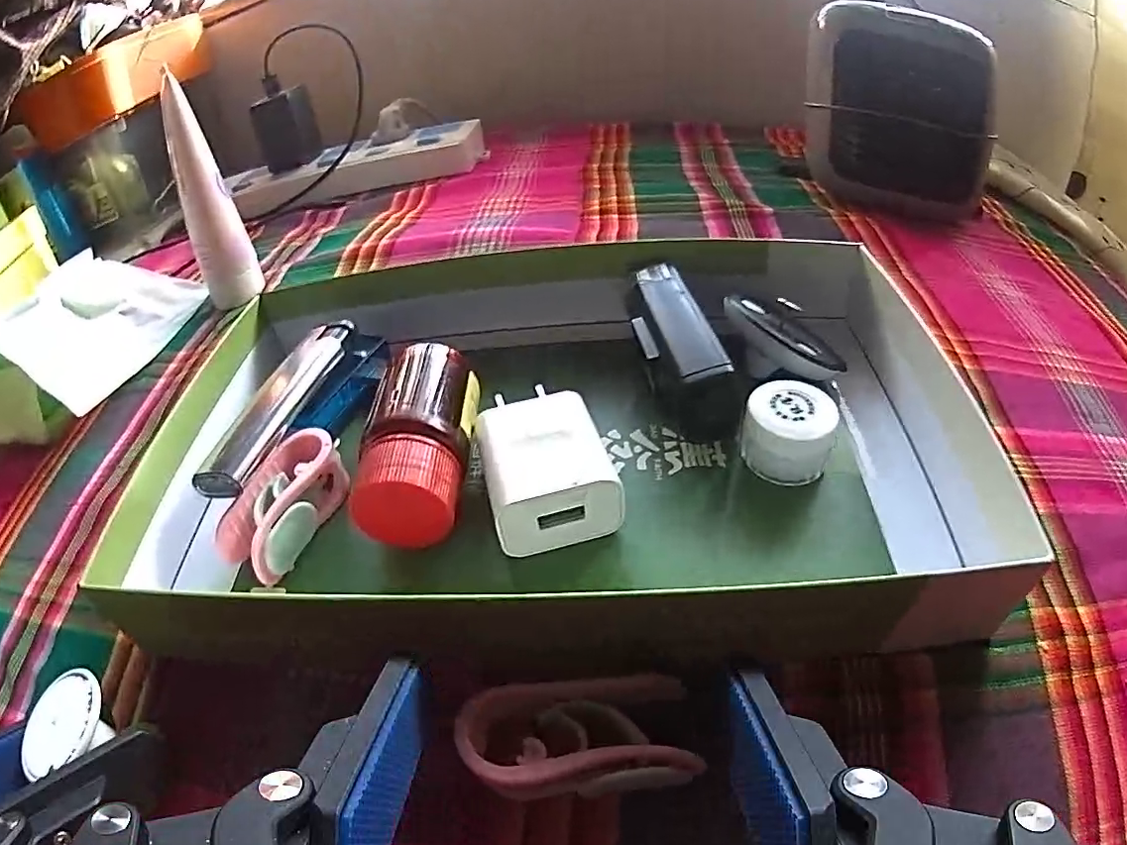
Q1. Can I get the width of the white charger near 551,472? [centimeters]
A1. about 3 centimeters

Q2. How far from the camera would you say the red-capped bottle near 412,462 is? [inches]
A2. about 6 inches

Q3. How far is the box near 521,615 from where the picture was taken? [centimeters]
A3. about 12 centimeters

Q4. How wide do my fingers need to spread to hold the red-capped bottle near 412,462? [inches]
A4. about 1 inch

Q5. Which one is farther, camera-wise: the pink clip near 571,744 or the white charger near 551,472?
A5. the white charger

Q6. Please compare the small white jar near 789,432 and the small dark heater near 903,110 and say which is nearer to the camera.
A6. the small white jar

